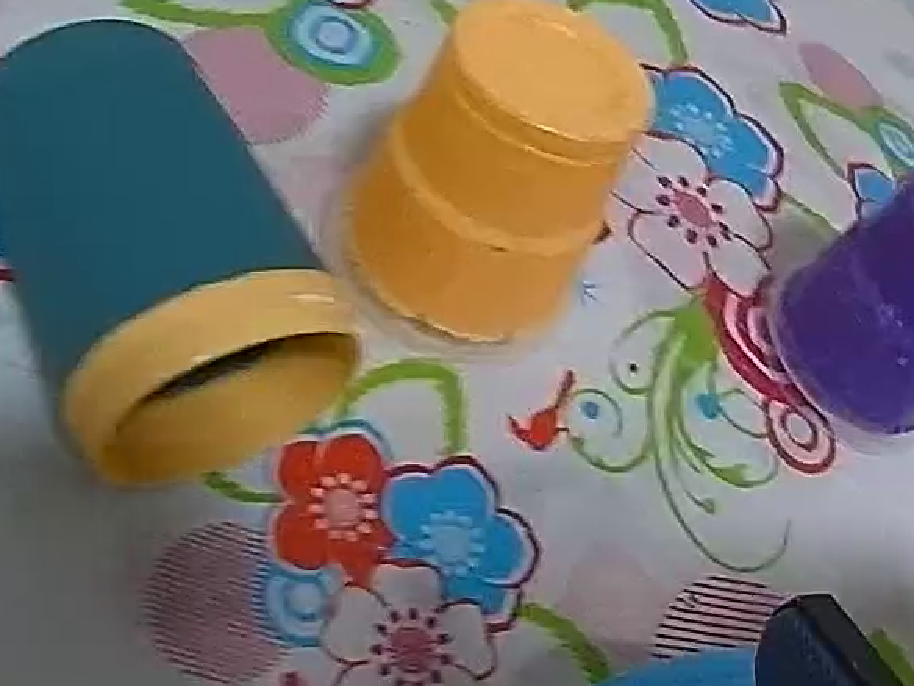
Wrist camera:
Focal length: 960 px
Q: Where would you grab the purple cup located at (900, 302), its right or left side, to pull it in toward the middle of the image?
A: Left
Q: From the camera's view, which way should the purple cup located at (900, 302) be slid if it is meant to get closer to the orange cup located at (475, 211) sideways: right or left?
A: Left
